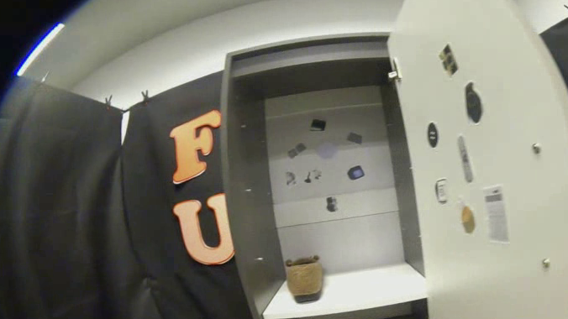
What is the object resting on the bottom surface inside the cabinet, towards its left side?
It is a brown woven basket.

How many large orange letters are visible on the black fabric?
There are two large orange letters.

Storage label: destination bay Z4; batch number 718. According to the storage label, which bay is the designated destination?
Bay Z4.

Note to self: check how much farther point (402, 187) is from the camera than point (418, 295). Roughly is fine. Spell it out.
two hundred twenty-six millimetres

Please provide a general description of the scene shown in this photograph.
An open cabinet with a grey frame and a white door stands beside black fabric hangings. Small pictures or flat items are attached to its back panel and to the inside of its door, and a woven basket rests at the bottom. Orange letters are displayed on the black fabric to the left.

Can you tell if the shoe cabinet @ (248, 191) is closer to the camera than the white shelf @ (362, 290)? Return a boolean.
false

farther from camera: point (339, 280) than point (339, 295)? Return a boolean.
true

